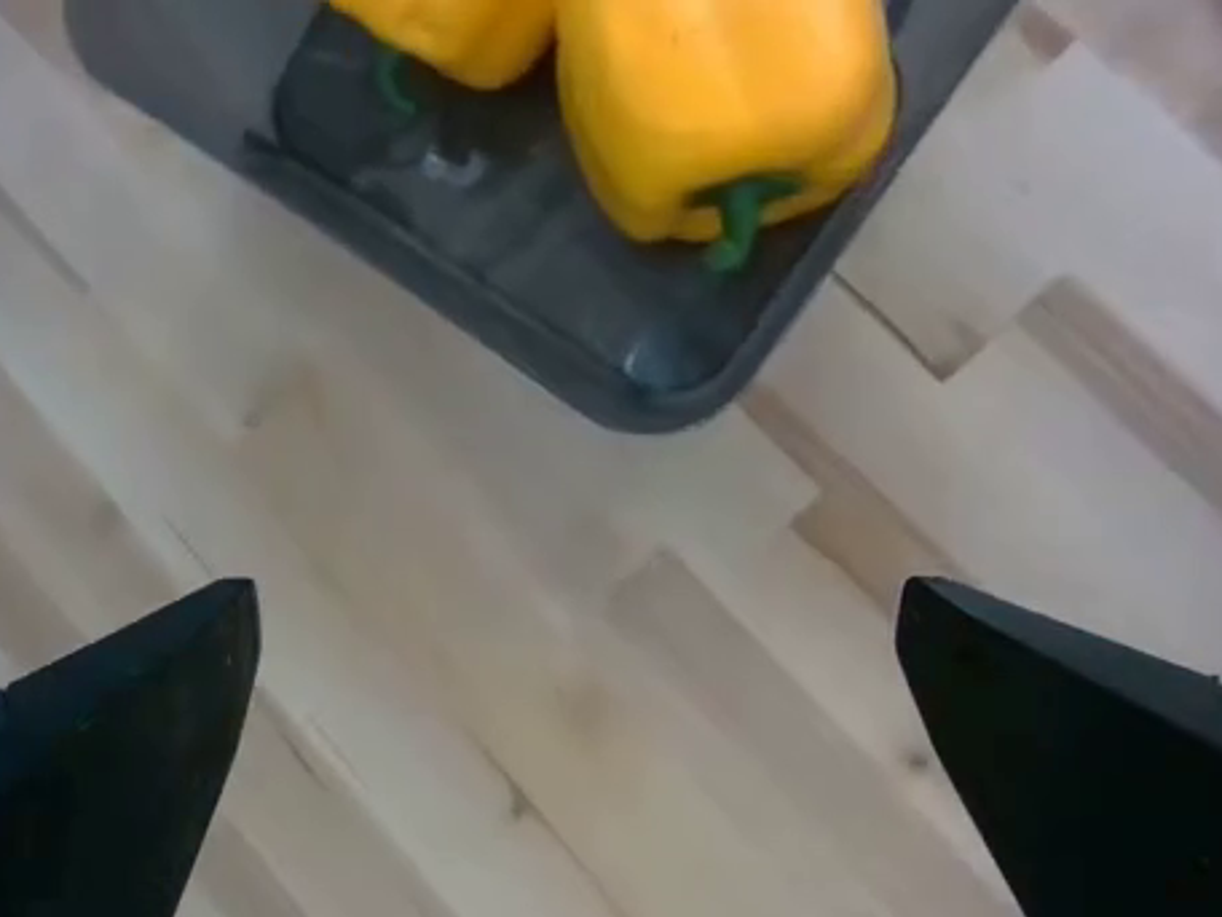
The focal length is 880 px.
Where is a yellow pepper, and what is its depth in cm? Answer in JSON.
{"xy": [727, 95], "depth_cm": 18.2}
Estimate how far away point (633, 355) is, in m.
0.265
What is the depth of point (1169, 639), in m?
0.234
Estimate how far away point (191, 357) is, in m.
0.302
